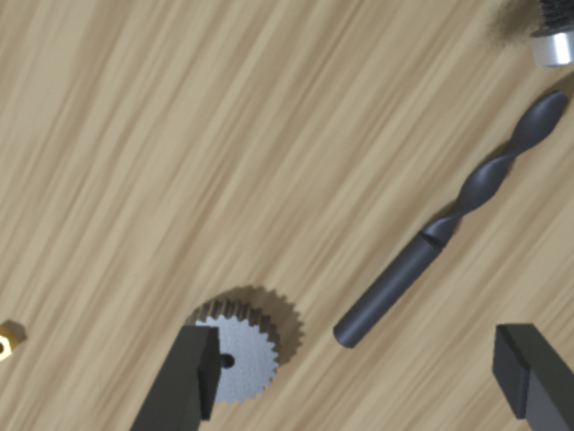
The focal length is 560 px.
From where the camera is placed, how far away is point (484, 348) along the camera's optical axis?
26.2 cm

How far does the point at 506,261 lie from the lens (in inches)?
9.63

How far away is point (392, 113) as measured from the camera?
223 millimetres

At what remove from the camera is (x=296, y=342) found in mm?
266

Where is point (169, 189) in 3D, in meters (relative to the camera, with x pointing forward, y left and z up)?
(0.240, 0.050, 0.012)

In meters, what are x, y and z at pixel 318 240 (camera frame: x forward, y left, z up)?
(0.245, -0.014, -0.010)

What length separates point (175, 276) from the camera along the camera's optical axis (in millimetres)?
256

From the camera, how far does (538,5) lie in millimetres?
204

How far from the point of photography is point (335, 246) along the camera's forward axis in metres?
0.25

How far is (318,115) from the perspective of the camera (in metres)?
0.22
